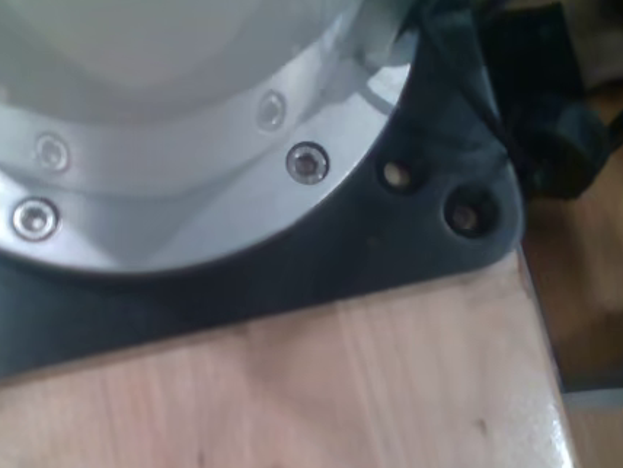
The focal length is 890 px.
- Range to the spot at column 69, row 311 in inches?
- Around 6.9 inches
- What distance is the spot at column 373, row 130 from the camera at in inches?
- Around 7.2 inches
- the camera and the spot at column 283, row 18 less than 10 inches apart? Reply YES or NO.
- YES
- I'd like the distance from the camera to the spot at column 550, row 175. (in inches)
- Around 7.8 inches
- Is the distance from the camera to the spot at column 235, row 115 greater than the distance to the spot at column 197, row 395? Reply YES or NO.
- NO
